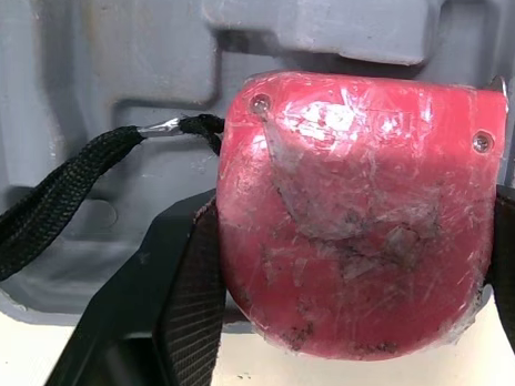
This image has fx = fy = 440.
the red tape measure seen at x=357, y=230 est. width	0.054 m.
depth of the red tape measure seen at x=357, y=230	0.082 m.
